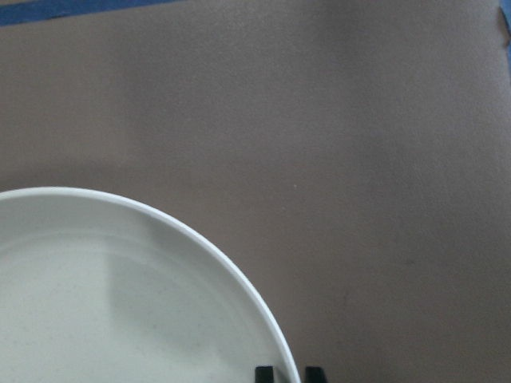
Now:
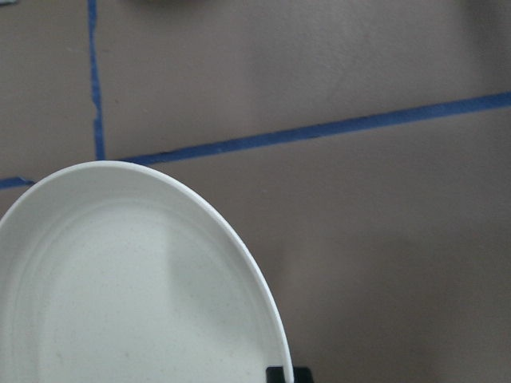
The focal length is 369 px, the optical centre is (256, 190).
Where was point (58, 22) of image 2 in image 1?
out of view
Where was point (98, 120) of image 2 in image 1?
out of view
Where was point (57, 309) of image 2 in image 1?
out of view
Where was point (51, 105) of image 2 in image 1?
out of view
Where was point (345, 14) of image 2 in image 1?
out of view
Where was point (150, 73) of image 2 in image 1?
out of view
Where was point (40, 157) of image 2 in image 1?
out of view
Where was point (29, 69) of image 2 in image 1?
out of view
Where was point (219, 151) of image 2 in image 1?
out of view
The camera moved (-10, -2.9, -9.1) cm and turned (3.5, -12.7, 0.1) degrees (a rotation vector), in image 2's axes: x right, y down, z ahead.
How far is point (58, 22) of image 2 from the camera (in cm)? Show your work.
Same point in image 1: out of view, so can't triangulate
Depth by eye ~ 35.5 cm
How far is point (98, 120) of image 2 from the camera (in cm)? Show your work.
Same point in image 1: out of view, so can't triangulate
Depth by eye ~ 33.6 cm
